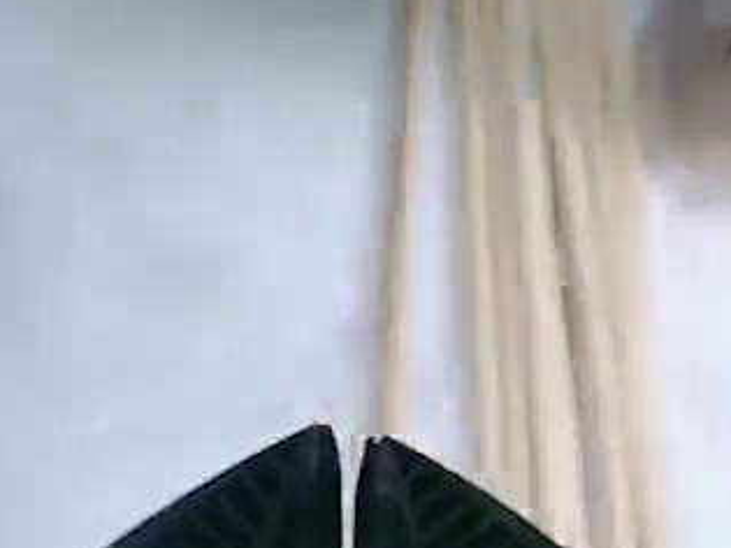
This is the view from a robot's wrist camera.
Q1. Depth to the spot at column 476, row 307, please. Measure in centimetres. Digits only.
A1. 21.3

Q2. What is the direct line distance between the spot at column 711, row 544 and the spot at column 476, row 307, in centimetres? Digits only.
A2. 7.2

Q3. How far does the spot at column 316, row 456 lie from the point of view of this shot, in centimetres? Digits only.
A3. 12.6

Q4. Depth reading at the spot at column 711, row 544, in centimetres? Digits only.
A4. 22.0

Q5. Q: distance between the spot at column 316, row 456 and the spot at column 179, row 184, in centimetres? Digits only.
A5. 9.6

Q6. depth of the spot at column 502, row 186
Measure in centimetres. Digits only.
A6. 21.2

Q7. Can you tell how far the spot at column 119, row 409 is from the camera, in centimetres? Digits only.
A7. 20.9

